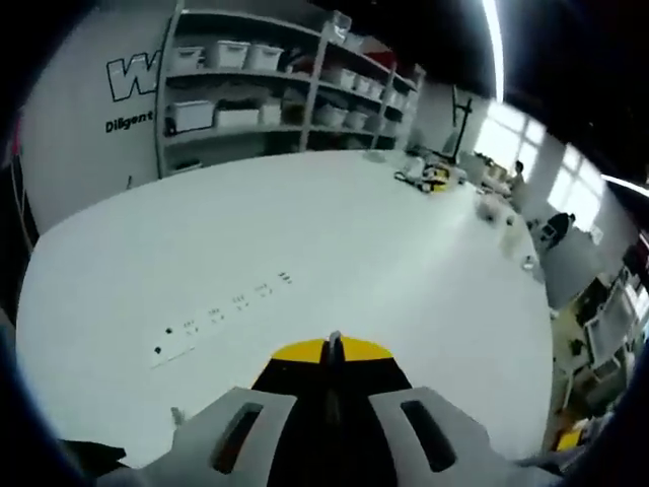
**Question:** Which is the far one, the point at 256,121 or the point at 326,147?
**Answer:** The point at 326,147.

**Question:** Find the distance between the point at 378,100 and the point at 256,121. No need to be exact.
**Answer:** 1.9 m.

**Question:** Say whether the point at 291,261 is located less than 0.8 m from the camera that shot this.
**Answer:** Yes.

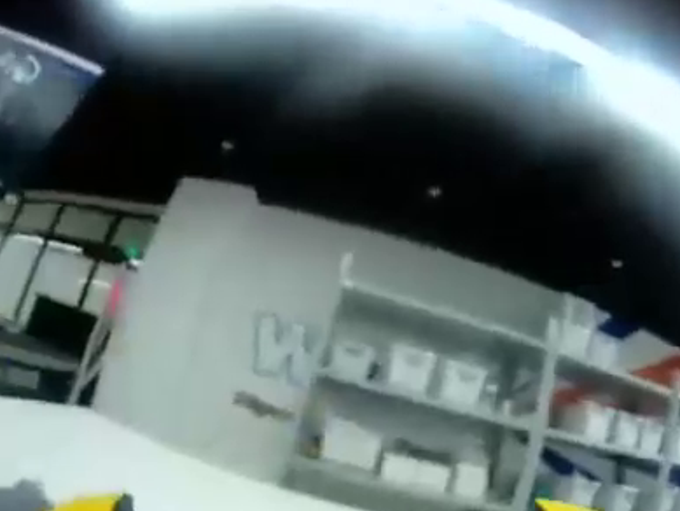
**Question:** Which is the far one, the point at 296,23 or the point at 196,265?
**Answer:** The point at 196,265.

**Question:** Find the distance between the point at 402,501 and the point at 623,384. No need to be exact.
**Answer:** 2.0 m.

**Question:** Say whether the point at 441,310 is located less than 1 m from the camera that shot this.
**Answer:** No.

